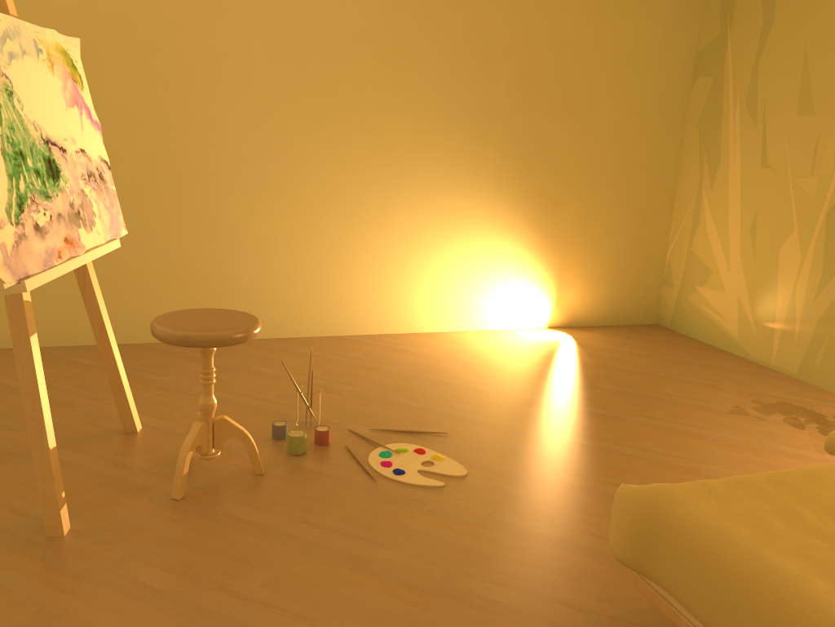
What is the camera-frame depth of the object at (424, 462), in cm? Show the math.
Edge pixels: (371, 451), (465, 475)
Actual size parallel to the image plane ~ 35.5 cm
Apparent size = sqrt((465 - 371)**2 + (475 - 451)**2) = 97 px
Focal length ~ 720 px
Depth = focal length * actual size / apparent size = 720 * 35.5 / 97 = 263.5 cm
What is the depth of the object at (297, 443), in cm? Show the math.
Edge pixels: (296, 429), (296, 455)
Actual size parallel to the image plane ~ 9.7 cm
Apparent size = 455 - 429 = 26 px
Depth = focal length * actual size / apparent size = 720 * 9.7 / 26 = 268.6 cm
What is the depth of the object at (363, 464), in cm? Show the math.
Edge pixels: (345, 446), (377, 481)
Actual size parallel to the image plane ~ 17.2 cm
Apparent size = sqrt((377 - 345)**2 + (481 - 446)**2) = 47 px
Depth = focal length * actual size / apparent size = 720 * 17.2 / 47 = 263.5 cm
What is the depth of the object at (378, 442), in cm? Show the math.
Edge pixels: (348, 429), (405, 452)
Actual size parallel to the image plane ~ 24.0 cm
Apparent size = sqrt((405 - 348)**2 + (452 - 429)**2) = 61 px
Depth = focal length * actual size / apparent size = 720 * 24.0 / 61 = 283.3 cm
